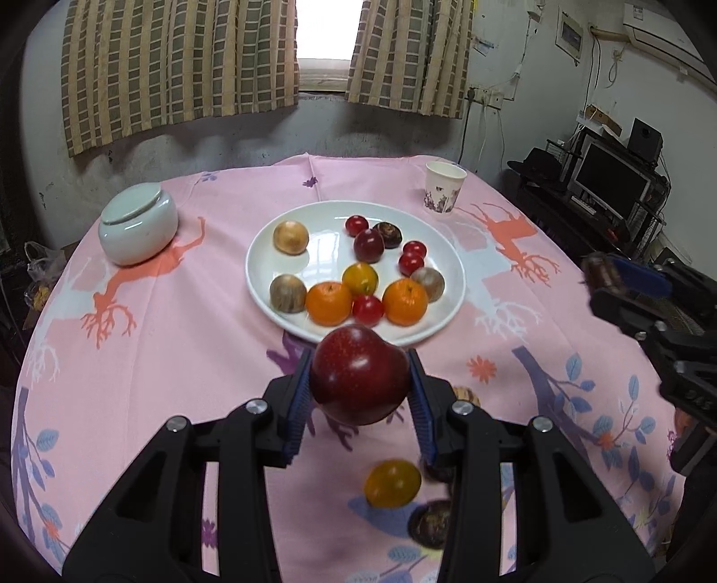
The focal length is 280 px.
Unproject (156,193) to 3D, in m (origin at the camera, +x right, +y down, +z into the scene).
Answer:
(-0.286, -0.128, 0.297)

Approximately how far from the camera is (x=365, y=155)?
3.374 feet

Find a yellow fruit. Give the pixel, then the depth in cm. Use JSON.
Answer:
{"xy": [392, 483], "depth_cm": 14.9}

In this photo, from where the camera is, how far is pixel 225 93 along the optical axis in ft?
1.877

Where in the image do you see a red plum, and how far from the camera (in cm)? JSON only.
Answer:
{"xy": [360, 375], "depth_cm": 9.1}

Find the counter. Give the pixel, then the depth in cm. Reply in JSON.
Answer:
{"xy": [179, 359], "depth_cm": 22.0}

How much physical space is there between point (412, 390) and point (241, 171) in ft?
1.849

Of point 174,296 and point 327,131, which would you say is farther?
point 327,131

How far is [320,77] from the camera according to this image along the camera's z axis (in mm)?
770

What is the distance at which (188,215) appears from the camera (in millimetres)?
378

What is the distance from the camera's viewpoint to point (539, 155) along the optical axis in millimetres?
979

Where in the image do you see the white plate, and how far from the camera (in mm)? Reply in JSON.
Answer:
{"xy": [265, 233], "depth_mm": 329}

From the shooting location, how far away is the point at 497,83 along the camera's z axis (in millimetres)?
886

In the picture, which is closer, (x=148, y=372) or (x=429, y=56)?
(x=148, y=372)

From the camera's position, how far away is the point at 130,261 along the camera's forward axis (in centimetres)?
29.1

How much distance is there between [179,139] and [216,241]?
74.3 cm

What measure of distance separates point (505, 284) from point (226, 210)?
436 millimetres

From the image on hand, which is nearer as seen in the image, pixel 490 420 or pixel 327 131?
pixel 490 420

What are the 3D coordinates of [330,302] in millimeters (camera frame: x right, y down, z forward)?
(-26, 17, 252)

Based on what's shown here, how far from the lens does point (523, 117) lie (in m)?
1.025

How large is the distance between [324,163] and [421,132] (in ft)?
2.222
